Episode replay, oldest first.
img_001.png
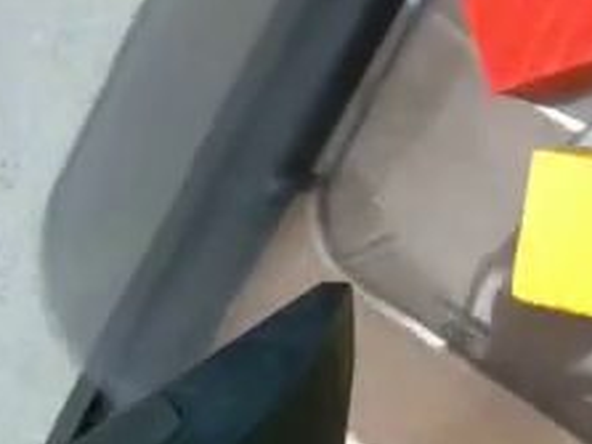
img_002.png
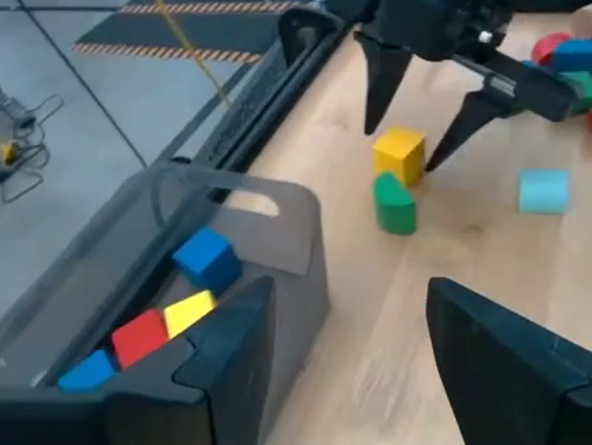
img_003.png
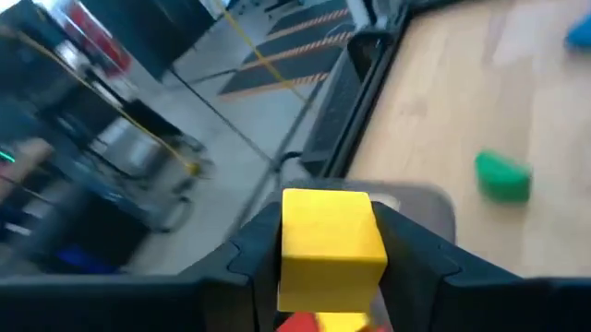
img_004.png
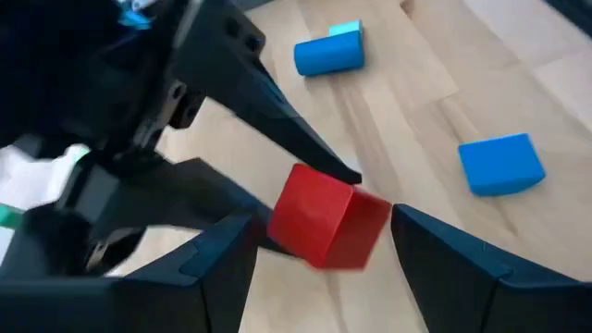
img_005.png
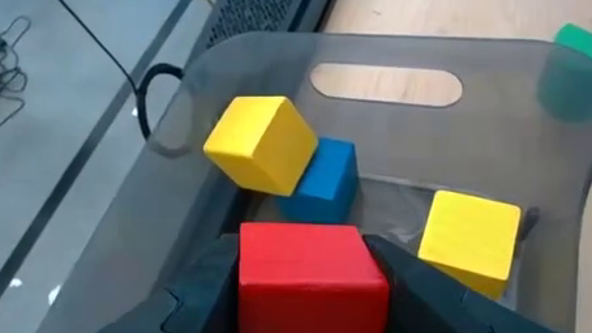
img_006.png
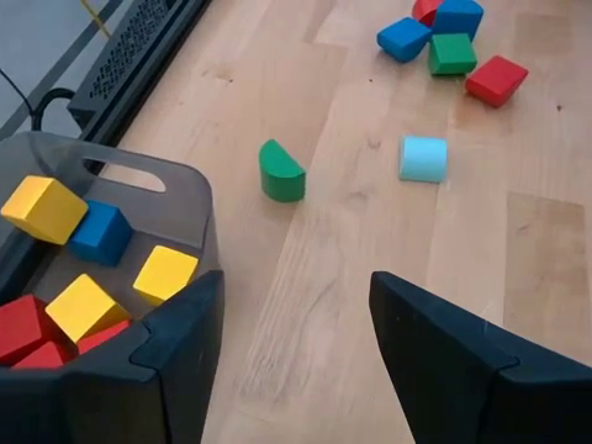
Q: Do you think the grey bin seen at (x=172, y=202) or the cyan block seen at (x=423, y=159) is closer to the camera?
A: grey bin
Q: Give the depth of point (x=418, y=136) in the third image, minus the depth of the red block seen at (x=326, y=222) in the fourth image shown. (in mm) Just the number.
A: 220
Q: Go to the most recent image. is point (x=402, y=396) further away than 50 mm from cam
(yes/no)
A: Yes.
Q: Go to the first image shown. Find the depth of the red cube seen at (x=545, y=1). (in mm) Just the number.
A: 154
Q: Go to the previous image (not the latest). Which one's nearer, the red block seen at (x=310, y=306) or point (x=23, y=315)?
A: red block seen at (x=310, y=306)
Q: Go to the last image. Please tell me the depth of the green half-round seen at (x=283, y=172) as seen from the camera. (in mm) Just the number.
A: 269
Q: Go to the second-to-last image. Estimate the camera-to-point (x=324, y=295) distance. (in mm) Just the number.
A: 79
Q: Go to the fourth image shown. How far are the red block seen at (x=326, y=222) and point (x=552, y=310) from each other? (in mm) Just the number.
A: 57
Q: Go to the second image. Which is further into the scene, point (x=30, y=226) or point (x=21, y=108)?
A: point (x=21, y=108)
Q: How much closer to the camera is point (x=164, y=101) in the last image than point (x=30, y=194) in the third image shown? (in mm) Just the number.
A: 1613
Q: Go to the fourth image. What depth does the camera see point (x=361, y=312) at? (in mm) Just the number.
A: 184
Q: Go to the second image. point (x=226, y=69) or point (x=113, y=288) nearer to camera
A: point (x=113, y=288)
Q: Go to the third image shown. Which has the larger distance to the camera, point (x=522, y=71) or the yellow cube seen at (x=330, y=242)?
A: point (x=522, y=71)
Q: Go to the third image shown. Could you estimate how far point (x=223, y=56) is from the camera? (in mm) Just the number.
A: 3898
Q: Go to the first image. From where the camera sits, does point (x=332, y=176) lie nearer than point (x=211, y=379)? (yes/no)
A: No.
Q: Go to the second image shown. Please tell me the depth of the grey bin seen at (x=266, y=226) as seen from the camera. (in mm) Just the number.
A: 301
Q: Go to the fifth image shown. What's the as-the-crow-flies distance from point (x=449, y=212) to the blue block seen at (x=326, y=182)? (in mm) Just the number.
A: 50
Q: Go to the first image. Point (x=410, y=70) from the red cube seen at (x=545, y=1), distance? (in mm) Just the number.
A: 55
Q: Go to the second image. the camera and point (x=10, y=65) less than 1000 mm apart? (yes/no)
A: No.
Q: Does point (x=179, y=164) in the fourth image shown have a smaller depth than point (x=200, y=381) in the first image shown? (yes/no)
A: No.
